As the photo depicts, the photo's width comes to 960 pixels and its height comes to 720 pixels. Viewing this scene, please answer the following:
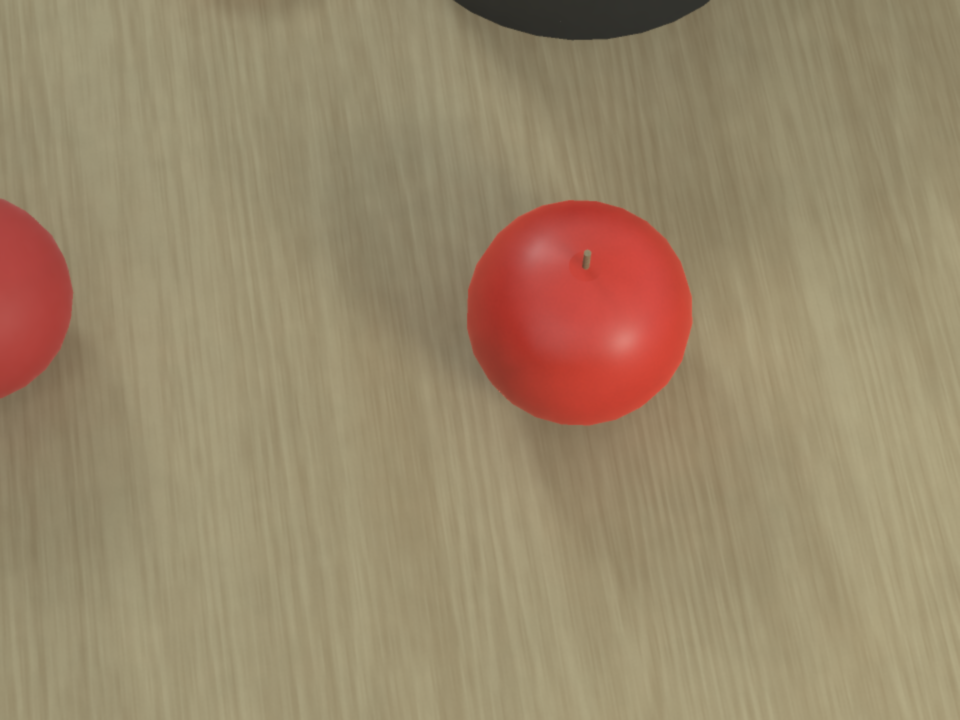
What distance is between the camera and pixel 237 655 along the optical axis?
0.74 meters

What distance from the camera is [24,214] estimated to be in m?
0.75

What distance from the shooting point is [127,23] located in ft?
2.76

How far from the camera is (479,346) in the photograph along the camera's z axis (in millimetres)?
738

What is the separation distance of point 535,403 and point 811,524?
11.4 cm

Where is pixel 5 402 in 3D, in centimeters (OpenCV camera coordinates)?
(-17.6, 1.6, 77.4)

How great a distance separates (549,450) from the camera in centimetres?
77.0

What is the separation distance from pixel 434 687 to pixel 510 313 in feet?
0.44

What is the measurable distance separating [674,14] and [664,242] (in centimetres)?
14.0

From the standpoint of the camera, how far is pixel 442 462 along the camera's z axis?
768mm

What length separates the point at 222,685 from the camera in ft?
2.40

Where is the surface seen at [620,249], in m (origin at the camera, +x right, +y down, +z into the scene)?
(0.049, -0.038, 0.723)

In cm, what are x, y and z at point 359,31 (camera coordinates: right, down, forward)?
(-4.9, -13.2, 84.2)

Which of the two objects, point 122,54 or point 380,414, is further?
point 122,54

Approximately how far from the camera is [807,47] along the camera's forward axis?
0.84 m

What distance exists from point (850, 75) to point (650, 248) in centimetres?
15.9

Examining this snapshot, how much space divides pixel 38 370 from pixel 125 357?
0.141 ft

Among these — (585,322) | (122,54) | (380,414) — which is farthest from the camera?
(122,54)

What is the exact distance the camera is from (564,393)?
0.72 m

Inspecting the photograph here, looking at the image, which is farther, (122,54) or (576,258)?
(122,54)

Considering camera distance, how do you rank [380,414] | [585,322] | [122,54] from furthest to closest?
[122,54] > [380,414] > [585,322]

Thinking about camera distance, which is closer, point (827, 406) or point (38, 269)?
point (38, 269)

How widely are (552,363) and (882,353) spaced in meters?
0.14
